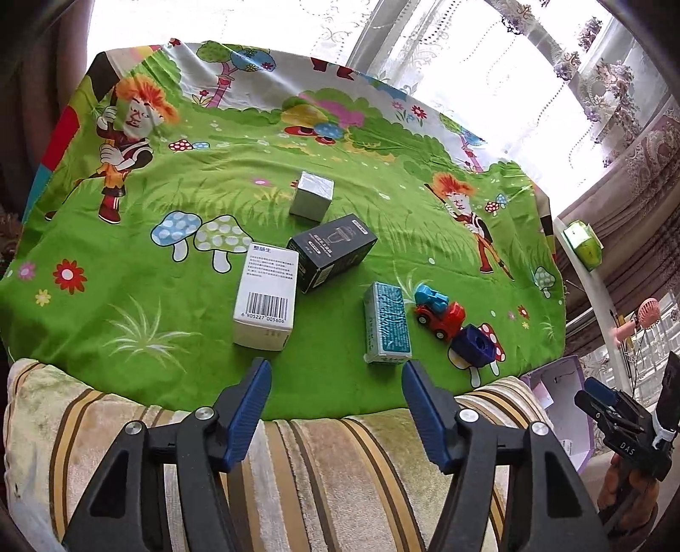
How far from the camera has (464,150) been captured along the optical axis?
1.797ft

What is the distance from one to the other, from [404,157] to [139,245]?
1.609 ft

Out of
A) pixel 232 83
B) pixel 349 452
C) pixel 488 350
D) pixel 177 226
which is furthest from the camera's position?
pixel 232 83

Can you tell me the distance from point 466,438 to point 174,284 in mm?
219

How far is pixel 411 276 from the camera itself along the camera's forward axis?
30.0 centimetres

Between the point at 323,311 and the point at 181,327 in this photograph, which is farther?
the point at 323,311

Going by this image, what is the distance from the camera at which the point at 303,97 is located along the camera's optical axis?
40.1cm

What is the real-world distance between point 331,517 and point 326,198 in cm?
27.1

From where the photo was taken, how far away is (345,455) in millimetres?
126

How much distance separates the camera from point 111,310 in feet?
0.477

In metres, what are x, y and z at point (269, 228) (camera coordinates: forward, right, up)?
(0.260, -0.068, 0.067)

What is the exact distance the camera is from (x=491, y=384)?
0.252 meters

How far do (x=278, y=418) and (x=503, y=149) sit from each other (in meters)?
0.875

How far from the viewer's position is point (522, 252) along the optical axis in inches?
16.61

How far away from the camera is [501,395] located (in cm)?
21.2

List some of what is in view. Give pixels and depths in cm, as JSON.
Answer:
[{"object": "green sheet", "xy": [128, 323], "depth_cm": 15.1}]

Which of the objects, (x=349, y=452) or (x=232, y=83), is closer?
(x=349, y=452)

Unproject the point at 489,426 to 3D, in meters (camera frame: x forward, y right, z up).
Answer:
(0.065, 0.049, -0.042)
